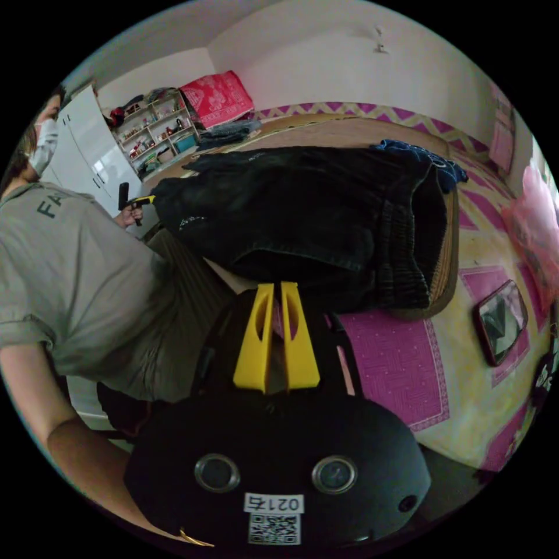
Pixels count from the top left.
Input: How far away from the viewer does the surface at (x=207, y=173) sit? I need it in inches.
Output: 21.9
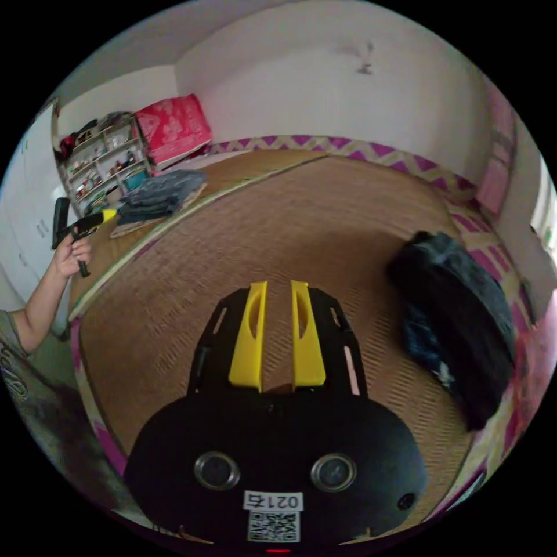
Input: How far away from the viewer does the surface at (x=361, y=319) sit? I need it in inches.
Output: 10.9
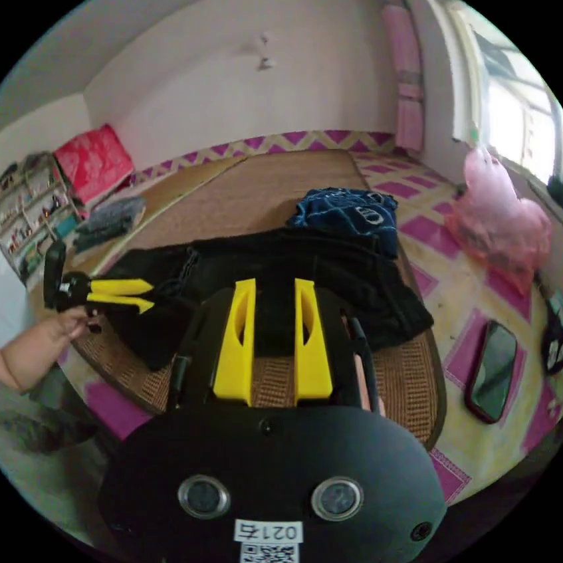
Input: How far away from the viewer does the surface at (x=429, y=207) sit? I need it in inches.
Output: 25.3
